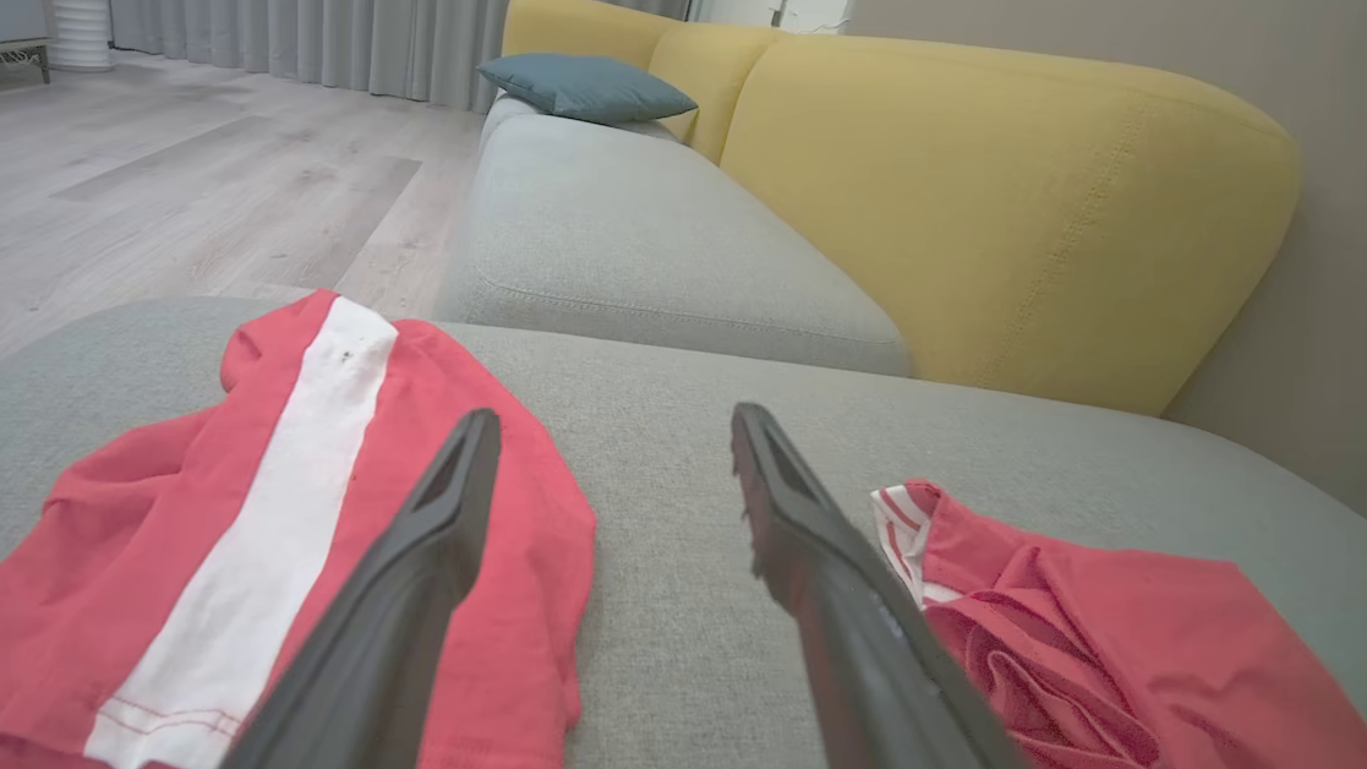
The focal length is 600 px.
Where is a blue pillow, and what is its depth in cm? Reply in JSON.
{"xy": [588, 87], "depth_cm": 158.6}
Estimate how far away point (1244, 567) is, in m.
0.352
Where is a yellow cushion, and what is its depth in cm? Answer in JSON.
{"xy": [1044, 195], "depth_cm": 62.0}
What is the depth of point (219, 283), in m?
1.160
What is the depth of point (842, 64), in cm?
108.7
